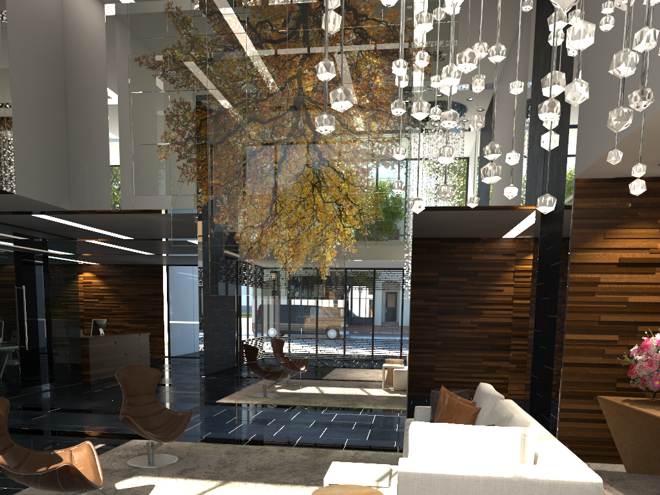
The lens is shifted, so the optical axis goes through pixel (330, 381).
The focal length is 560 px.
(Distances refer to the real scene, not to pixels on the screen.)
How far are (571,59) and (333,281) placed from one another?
3457mm

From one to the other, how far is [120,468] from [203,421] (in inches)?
92.1

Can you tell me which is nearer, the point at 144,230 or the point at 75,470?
the point at 75,470

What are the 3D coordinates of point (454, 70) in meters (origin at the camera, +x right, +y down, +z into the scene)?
(0.27, -0.68, 1.21)

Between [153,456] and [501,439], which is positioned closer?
[501,439]

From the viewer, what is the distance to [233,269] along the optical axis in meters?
6.39

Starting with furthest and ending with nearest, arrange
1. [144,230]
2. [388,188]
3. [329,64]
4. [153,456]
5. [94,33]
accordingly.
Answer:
[144,230] → [94,33] → [388,188] → [153,456] → [329,64]

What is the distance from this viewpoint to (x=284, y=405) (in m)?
7.46

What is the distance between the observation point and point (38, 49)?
22.3 feet

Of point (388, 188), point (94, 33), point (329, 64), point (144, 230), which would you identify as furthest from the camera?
point (144, 230)

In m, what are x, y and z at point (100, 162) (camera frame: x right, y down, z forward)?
(-3.06, -2.91, 7.41)

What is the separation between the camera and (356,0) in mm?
5851

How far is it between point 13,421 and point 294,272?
14.0 ft

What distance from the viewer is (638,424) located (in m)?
5.20

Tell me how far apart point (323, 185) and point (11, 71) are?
3.86 m

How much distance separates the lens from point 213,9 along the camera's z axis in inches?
239

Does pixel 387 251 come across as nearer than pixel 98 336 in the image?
Yes

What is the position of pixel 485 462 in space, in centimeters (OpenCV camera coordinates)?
(85, 45, 306)

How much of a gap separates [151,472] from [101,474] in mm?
1176

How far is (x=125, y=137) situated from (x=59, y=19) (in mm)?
1675

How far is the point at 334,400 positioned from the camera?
7350 mm

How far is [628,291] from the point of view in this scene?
5382 millimetres

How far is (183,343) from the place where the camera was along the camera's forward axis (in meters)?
17.1
